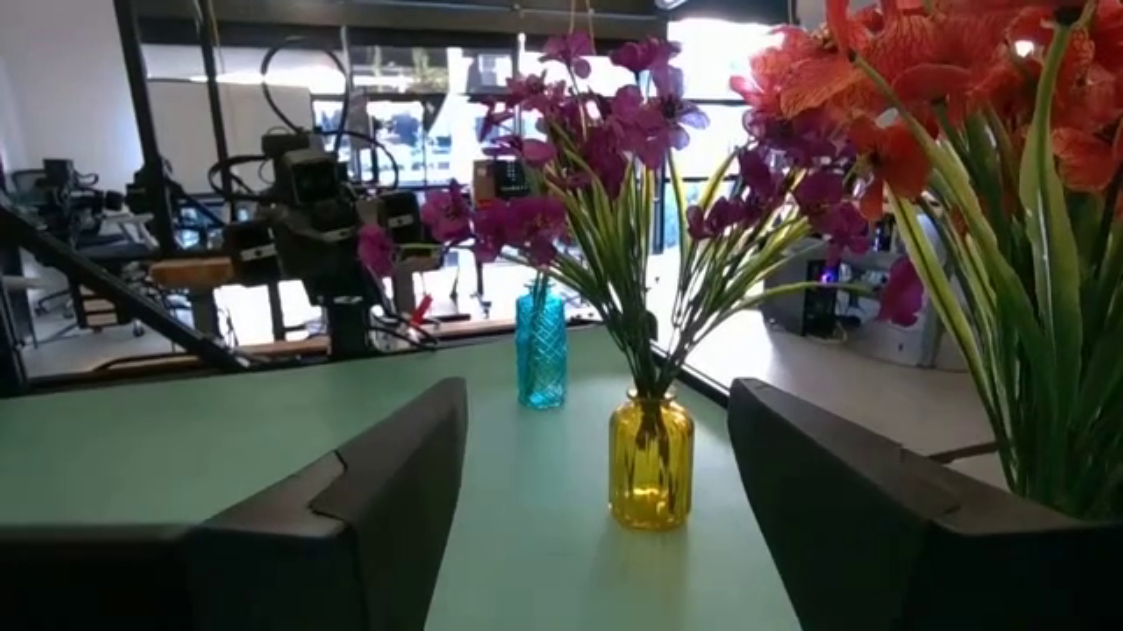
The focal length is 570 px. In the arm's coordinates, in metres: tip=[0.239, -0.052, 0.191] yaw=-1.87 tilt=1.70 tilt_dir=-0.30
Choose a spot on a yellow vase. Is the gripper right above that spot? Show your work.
Yellow vase: pixel (653, 423)
Spot straight below the gripper: below the image
Gap right in the image ≈ 0.051 m
Gap up in the image ≈ 0.258 m
Image right, in the arm's axes = (cos(yaw), sin(yaw)) = (cos(-1.87), sin(-1.87)) = (-0.295, -0.956)
Image up, in the arm's axes = (-sin(yaw), cos(yaw)) = (0.956, -0.295)
Move = gap right × image right + gap up × image up = 0.051 × (-0.295, -0.956) + 0.258 × (0.956, -0.295) = (0.232, -0.125) m
Goal = tip + move = (0.239, -0.052) + (0.232, -0.125) = (0.471, -0.177) m
Length of the move = √(0.232² + (-0.125)²) = 0.264 m
Lined up (within 0.02 m)? 0.264 ≥ 0.02, so no
